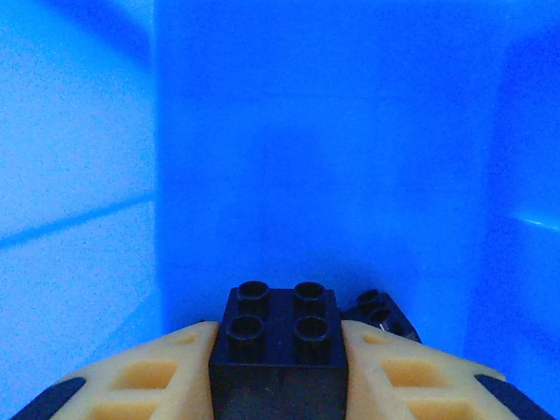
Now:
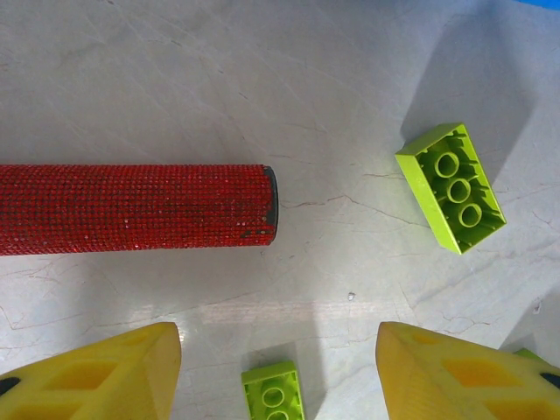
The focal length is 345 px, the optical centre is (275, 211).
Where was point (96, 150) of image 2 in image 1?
out of view
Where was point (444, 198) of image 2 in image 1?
out of view
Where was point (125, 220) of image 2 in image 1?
out of view
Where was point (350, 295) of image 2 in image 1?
out of view
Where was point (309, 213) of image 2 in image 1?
out of view
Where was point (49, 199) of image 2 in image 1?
out of view
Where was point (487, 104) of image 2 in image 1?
out of view
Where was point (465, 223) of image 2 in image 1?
out of view
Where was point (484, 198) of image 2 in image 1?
out of view
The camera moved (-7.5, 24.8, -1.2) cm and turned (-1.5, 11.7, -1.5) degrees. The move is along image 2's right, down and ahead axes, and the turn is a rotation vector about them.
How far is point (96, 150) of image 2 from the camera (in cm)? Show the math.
In image 1: out of view, so can't triangulate
Depth by eye ≈ 16.5 cm
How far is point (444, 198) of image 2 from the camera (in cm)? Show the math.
In image 1: out of view, so can't triangulate
Depth by eye ≈ 18.3 cm
